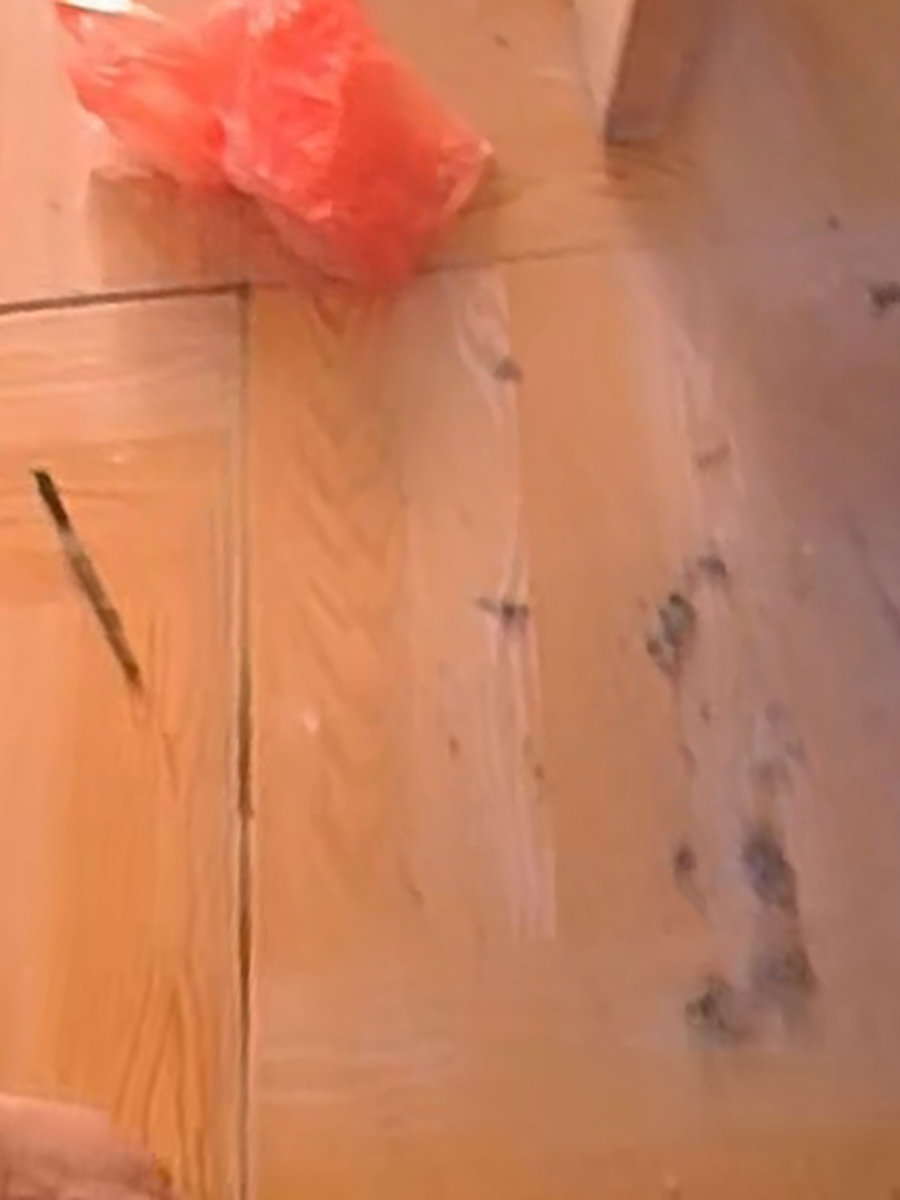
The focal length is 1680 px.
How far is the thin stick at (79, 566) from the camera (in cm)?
63.1
